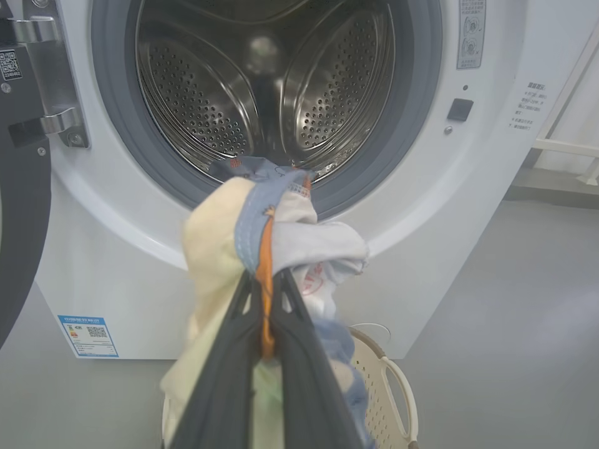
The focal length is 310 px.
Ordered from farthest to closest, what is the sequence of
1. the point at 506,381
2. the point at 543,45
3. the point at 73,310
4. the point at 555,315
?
the point at 555,315
the point at 506,381
the point at 73,310
the point at 543,45

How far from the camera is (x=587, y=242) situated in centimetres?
113.0

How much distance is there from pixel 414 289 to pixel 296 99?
1.423ft

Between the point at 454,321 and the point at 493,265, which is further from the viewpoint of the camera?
the point at 493,265

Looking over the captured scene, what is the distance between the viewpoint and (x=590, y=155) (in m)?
1.399

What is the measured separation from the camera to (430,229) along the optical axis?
404 mm

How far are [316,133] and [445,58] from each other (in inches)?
15.59

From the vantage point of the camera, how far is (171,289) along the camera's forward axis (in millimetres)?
407

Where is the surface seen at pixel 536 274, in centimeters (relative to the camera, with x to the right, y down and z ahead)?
(69.5, 14.7, 92.7)

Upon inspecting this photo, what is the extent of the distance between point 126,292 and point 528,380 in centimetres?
76.1

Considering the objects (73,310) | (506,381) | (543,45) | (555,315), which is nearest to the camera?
(543,45)

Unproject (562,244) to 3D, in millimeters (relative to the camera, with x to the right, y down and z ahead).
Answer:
(913, 71, 1100)

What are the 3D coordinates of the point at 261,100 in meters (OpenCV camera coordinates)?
(-0.078, -0.253, 0.631)

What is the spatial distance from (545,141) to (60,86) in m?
1.703

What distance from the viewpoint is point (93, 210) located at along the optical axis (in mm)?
330

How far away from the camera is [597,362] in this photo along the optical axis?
677mm

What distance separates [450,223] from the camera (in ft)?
1.326

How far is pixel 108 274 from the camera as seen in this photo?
37.7cm

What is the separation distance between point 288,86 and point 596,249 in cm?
121.8

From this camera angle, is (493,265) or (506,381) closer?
(506,381)

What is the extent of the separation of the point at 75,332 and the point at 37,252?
0.237 meters

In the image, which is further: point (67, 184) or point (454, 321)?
point (454, 321)

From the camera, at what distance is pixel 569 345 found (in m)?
0.710
